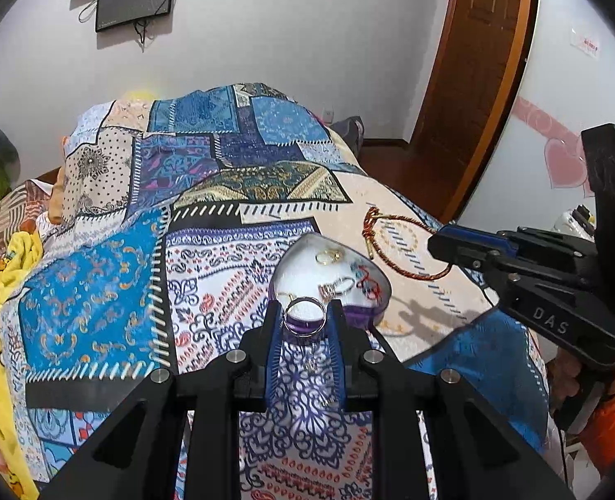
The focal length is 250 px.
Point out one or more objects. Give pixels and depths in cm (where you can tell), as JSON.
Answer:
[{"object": "bracelet", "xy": [404, 244]}, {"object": "silver ring", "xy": [304, 317]}, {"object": "patchwork bedspread", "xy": [148, 267], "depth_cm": 21.3}, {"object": "purple heart-shaped tin", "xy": [377, 313], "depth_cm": 19.2}, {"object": "wooden door", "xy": [465, 89], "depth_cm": 129.5}]

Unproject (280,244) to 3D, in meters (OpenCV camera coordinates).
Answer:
(-0.029, -0.006, 0.268)

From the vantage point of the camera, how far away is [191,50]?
2.976 ft

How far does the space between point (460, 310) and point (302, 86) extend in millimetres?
1592

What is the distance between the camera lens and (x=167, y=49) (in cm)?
83.8

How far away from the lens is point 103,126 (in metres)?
0.416

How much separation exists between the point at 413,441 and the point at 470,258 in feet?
0.379

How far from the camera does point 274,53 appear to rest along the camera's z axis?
1.122 meters

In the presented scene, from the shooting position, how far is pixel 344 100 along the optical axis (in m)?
1.567

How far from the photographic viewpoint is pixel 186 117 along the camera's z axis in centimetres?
57.6

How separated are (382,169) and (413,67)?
3.113 feet

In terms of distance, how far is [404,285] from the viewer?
0.257m

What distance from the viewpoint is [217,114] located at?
611 mm

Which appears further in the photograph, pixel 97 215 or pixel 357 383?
pixel 97 215

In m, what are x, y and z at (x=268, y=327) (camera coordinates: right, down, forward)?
(-0.016, 0.031, 0.099)

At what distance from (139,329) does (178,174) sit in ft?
1.156

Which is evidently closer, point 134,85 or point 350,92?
point 134,85

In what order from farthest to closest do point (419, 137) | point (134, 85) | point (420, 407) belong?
1. point (419, 137)
2. point (134, 85)
3. point (420, 407)
